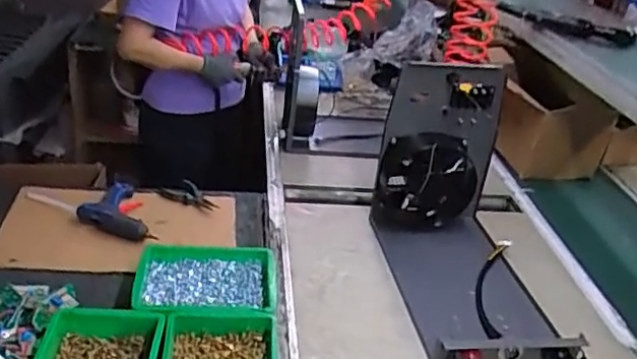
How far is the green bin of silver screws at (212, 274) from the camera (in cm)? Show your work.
Edges: (135, 277), (275, 282)
Physical size across the view ≈ 25.6 cm
Apparent size = √((275 - 135)² + (282 - 277)²) = 140 px
Focal length ≈ 610 px
Depth = focal length × physical size / apparent size = 610 × 25.6 / 140 = 111.5 cm
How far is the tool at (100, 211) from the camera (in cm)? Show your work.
Edges: (27, 191), (142, 241)
Physical size across the view ≈ 27.5 cm
Apparent size = √((142 - 27)² + (241 - 191)²) = 125 px
Depth = focal length × physical size / apparent size = 610 × 27.5 / 125 = 134.2 cm
